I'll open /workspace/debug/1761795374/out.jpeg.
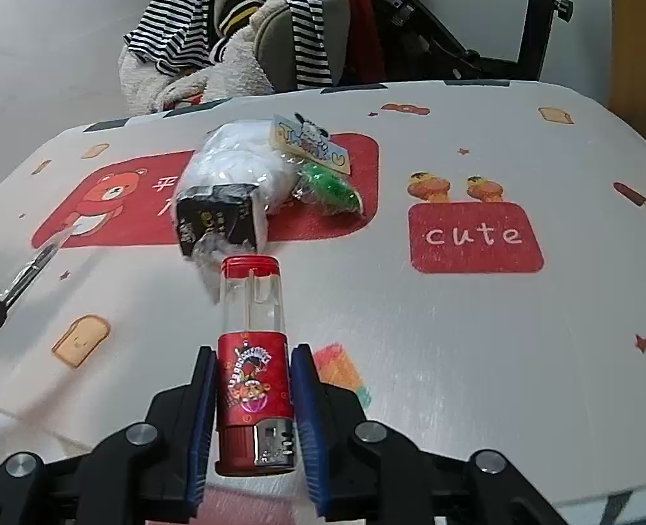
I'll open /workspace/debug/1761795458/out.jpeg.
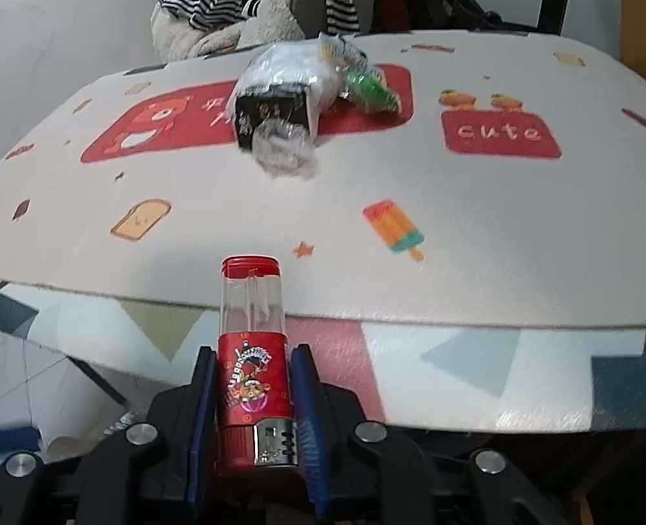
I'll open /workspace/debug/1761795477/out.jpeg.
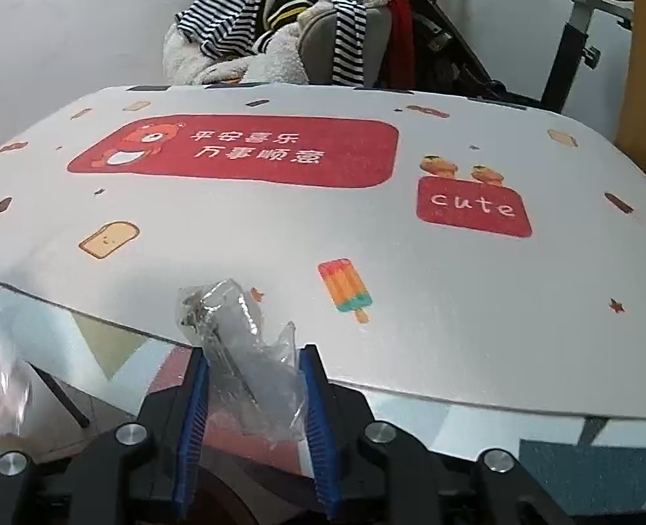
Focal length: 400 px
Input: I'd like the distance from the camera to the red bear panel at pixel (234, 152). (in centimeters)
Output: roughly 39.2 cm
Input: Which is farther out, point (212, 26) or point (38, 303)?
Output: point (212, 26)
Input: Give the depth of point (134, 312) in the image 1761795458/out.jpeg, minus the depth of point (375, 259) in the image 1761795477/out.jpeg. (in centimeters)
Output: -3.6 cm
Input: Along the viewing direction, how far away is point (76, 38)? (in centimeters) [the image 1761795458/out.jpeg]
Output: roughly 88.2 cm
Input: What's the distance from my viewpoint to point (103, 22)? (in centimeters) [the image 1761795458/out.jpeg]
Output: roughly 90.6 cm
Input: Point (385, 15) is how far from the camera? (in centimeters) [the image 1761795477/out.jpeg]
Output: roughly 81.8 cm
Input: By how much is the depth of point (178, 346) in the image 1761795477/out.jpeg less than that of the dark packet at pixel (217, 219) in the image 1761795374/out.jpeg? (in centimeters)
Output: 7.0 cm
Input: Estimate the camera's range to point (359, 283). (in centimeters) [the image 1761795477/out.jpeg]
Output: roughly 23.4 cm
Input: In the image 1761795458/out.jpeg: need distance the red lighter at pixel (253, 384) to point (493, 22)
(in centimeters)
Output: roughly 95.9 cm
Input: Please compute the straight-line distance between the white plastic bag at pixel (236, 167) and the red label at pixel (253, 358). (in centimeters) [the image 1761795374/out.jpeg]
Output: roughly 19.9 cm
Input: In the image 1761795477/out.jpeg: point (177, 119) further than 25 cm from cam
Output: yes
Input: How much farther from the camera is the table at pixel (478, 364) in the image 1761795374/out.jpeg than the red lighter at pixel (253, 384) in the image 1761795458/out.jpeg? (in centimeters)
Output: 7.9 cm
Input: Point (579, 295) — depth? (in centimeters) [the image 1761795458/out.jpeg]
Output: roughly 17.1 cm
